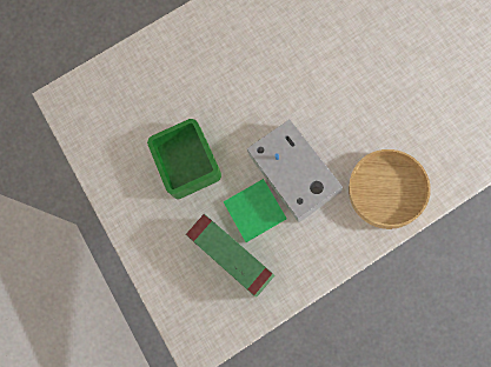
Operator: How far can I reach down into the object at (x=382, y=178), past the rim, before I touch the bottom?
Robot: Around 2.0 centimetres.
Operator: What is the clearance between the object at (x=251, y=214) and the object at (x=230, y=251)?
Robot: Around 0.9 centimetres.
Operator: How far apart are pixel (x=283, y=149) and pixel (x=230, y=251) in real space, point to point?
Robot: Around 16.7 centimetres.
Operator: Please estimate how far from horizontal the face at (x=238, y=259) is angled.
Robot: Around 0 deg.
